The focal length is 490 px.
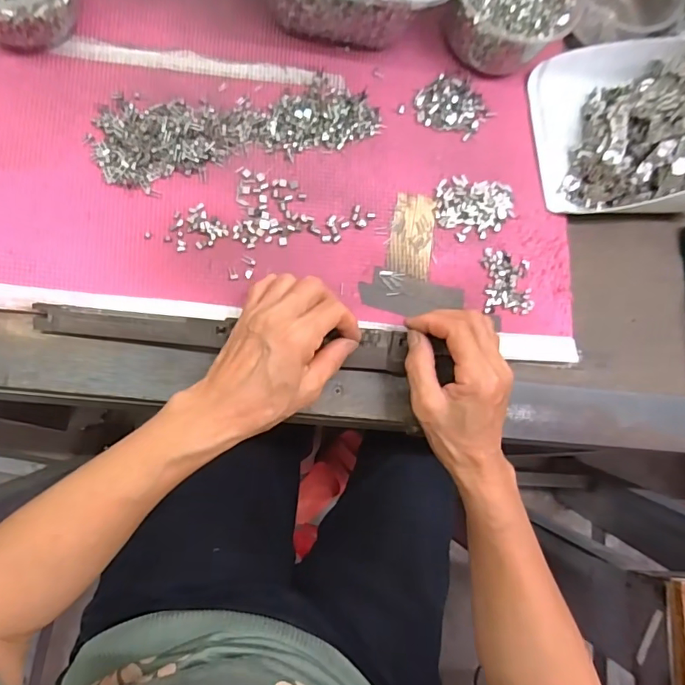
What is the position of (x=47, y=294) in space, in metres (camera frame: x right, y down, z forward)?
(-0.228, -0.036, 0.365)

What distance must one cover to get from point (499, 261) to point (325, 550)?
1.218 feet

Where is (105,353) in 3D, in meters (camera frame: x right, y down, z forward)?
(-0.186, 0.010, 0.369)

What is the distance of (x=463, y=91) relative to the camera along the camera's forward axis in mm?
479

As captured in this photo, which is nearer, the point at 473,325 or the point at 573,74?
the point at 473,325

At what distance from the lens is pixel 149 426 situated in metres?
0.308

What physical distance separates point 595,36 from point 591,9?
0.029 meters

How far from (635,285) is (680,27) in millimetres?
262

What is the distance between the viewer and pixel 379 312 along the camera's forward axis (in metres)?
0.415

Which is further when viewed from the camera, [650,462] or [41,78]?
[650,462]

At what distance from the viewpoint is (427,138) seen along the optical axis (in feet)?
1.521

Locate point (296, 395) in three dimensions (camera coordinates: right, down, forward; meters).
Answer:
(-0.033, 0.038, 0.335)

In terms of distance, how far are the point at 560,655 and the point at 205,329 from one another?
13.67 inches

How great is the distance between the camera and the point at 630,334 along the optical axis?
1.553ft

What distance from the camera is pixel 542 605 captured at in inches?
13.86

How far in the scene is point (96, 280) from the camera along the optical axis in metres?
0.377

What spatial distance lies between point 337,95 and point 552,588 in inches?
17.19

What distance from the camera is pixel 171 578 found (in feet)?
1.700

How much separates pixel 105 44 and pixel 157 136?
0.324 feet

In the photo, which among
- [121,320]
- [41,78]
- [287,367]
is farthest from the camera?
[41,78]

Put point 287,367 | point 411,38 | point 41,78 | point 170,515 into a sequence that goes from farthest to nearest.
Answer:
1. point 170,515
2. point 411,38
3. point 41,78
4. point 287,367

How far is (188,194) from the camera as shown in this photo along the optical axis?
0.404 metres

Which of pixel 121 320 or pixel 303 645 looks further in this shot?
pixel 303 645
